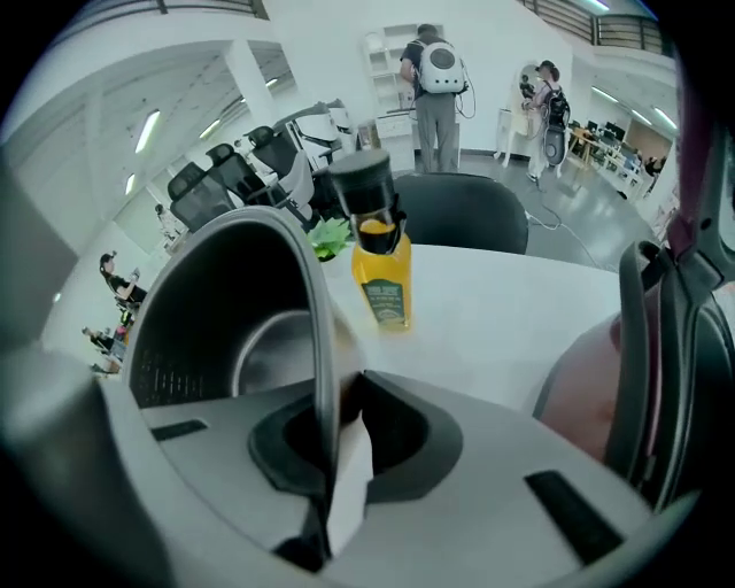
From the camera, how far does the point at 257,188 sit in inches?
57.32

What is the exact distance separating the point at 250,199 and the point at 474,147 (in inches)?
124.17

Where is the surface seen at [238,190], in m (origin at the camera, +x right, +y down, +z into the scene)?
(-1.198, -0.926, 1.278)

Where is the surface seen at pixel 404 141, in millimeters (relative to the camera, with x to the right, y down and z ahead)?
(483, -1824, 1744)

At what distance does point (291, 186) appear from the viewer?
118.7 cm

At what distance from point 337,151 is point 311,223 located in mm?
925

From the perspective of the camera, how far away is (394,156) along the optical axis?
1937 mm

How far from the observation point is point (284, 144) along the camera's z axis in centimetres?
124.3

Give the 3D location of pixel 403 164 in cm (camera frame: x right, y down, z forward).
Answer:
(50.8, -166.9, 201.6)

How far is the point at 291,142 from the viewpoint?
4.427 feet

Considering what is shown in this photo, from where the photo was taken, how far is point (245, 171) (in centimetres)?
131.1

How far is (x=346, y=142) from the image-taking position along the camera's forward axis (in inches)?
74.63

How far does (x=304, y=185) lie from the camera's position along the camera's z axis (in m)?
0.963

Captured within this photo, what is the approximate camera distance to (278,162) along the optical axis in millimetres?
1096
